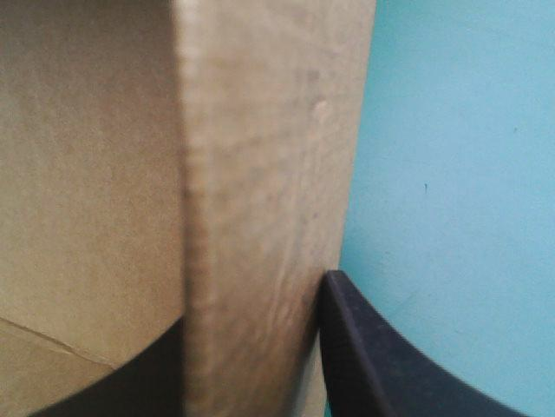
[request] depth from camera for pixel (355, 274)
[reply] Estimated at 13.7 in.
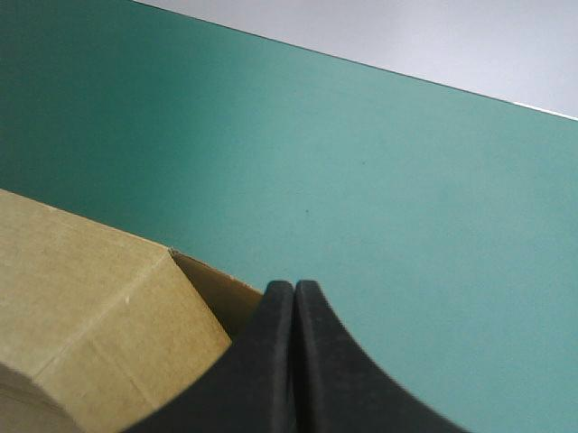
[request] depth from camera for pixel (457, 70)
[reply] Estimated at 22.3 in.
